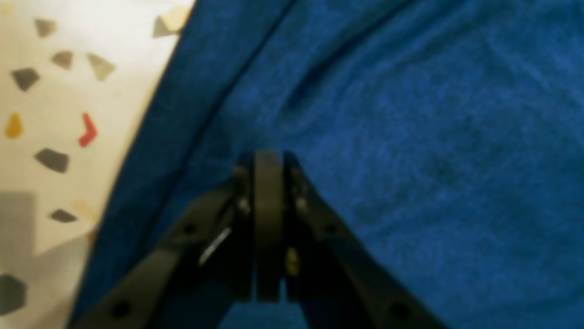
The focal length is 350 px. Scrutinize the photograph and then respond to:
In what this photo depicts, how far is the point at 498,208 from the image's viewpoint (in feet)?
0.563

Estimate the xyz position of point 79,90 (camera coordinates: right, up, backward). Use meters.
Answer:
(-0.075, 0.026, -0.120)

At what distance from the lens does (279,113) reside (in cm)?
14.1

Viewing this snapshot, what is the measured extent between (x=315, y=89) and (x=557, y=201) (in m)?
0.134

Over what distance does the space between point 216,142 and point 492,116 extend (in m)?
0.126

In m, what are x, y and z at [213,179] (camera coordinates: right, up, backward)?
(-0.030, -0.006, -0.133)

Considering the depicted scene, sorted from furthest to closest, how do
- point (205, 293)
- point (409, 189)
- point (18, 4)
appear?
point (409, 189) → point (18, 4) → point (205, 293)

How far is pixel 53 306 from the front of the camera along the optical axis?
0.376ft

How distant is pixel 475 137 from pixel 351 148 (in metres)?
0.059

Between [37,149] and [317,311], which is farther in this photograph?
[37,149]

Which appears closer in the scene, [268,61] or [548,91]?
[268,61]

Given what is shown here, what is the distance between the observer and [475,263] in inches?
6.79

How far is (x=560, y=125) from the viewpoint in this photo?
180 mm

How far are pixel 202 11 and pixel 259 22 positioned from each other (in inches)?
0.86

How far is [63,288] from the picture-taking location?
116mm

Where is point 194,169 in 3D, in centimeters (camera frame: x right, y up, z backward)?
(-3.7, -0.2, -13.1)

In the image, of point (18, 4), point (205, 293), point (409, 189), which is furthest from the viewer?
point (409, 189)

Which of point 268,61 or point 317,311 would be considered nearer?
point 317,311

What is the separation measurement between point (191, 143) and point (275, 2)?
6.4cm

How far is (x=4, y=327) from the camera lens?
110 millimetres

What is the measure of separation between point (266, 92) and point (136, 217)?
68 millimetres

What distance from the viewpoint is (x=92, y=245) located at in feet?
0.392

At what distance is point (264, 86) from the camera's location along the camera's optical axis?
139 millimetres
